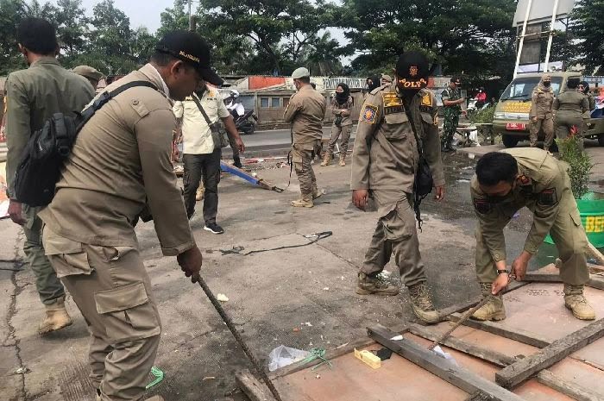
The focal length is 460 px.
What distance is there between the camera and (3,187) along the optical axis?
6.79 meters

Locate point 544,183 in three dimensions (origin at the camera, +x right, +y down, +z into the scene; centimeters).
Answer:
(157, -11, 298)

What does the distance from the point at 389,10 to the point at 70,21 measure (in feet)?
92.4

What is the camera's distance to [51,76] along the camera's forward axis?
10.1 feet

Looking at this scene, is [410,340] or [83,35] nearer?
[410,340]

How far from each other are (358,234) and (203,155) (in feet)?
6.79

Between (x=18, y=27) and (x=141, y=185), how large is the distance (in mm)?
1982

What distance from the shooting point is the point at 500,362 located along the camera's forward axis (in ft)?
8.75

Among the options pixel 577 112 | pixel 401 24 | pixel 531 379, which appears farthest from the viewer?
pixel 401 24

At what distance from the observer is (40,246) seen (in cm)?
323

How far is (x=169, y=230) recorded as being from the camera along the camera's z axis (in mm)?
2020

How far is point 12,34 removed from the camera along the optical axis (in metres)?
32.2

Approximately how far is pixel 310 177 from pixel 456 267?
2.93m

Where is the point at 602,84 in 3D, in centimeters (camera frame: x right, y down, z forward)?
(1054, -405, 1622)

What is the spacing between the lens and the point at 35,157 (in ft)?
6.14

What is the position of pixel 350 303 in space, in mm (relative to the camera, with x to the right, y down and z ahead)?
(399, 840, 3783)

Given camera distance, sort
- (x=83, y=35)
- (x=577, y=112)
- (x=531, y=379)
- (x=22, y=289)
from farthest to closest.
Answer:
(x=83, y=35) → (x=577, y=112) → (x=22, y=289) → (x=531, y=379)

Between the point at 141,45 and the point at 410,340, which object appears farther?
the point at 141,45

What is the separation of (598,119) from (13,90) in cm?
1412

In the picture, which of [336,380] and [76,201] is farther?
[336,380]

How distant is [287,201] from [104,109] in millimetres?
5473

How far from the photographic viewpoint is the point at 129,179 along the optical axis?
6.38ft

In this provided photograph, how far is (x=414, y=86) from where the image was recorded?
3.45 metres
